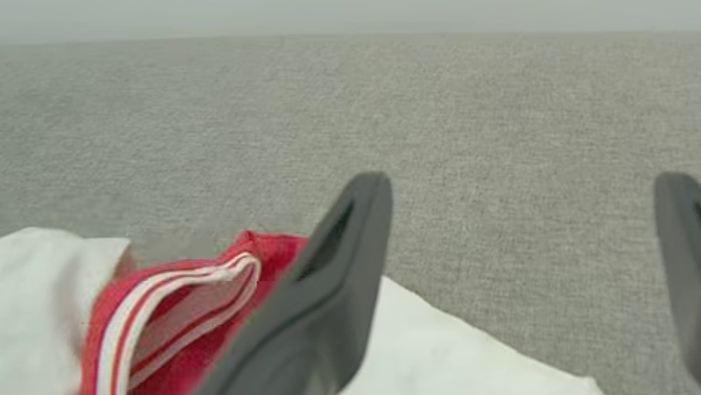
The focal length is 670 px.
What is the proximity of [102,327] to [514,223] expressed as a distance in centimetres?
15.0

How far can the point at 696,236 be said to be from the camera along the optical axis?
0.08 m

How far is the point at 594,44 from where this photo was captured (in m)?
0.39

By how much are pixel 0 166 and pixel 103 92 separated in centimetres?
7.7

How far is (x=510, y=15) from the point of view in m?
0.59

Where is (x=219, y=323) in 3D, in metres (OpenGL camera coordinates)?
(-0.044, -0.044, -0.253)

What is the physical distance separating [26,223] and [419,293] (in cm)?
19.9

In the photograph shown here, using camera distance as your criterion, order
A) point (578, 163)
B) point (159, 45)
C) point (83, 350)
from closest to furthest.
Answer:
1. point (83, 350)
2. point (578, 163)
3. point (159, 45)

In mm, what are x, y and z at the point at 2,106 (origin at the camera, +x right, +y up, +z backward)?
(-212, 58, -467)

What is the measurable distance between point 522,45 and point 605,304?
223 mm

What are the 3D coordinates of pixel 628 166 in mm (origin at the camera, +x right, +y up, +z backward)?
(123, 14, -281)

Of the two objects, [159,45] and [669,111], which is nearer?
[669,111]

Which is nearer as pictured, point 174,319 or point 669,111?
point 174,319

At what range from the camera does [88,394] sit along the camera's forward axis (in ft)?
0.74

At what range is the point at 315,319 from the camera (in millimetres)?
85

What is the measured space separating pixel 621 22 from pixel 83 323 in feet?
1.61

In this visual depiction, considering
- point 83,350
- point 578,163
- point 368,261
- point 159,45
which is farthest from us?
point 159,45

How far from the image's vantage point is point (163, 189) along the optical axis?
0.35 metres

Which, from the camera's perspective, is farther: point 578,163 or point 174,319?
point 578,163

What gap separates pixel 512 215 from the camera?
27.4cm

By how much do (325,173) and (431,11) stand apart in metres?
0.34

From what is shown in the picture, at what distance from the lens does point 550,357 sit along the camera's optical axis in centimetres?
22.0

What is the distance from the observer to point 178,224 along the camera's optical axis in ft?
1.06
